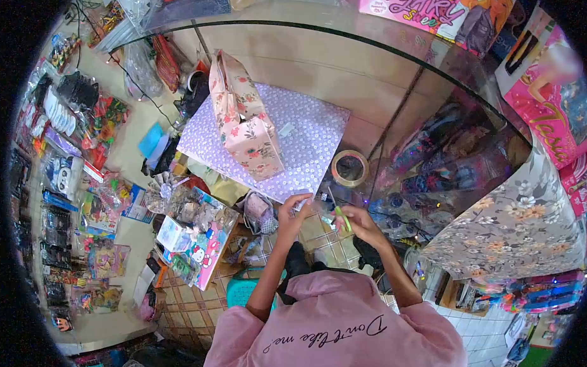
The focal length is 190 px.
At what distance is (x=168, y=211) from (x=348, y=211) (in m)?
0.87

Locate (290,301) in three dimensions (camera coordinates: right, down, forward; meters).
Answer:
(-0.012, 0.261, 0.372)

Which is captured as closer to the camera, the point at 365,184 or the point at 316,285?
the point at 316,285

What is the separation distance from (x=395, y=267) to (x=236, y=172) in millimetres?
475

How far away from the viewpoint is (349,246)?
141.1cm

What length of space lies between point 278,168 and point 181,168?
86.4 cm

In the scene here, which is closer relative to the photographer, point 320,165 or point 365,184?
point 320,165

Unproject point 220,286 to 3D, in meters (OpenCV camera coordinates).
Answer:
(-0.632, 0.860, 1.389)

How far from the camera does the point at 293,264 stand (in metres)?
1.37

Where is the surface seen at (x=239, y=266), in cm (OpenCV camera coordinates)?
(-42.1, 62.4, 134.3)

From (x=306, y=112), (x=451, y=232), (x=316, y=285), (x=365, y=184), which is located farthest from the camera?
(x=365, y=184)

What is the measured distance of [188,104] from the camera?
0.56 m

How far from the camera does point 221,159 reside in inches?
21.27

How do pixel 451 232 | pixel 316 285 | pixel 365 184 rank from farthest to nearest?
pixel 365 184, pixel 316 285, pixel 451 232

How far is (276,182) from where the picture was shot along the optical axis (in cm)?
50.8

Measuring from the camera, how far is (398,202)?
0.62 meters

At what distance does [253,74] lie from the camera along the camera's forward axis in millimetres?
582

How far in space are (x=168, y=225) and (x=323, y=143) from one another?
34.49 inches

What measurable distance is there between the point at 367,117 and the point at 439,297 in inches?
68.06

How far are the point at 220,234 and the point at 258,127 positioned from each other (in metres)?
0.83

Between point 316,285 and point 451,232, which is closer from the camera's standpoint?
point 451,232

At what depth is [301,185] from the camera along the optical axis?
19.63 inches

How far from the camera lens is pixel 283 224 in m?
0.42
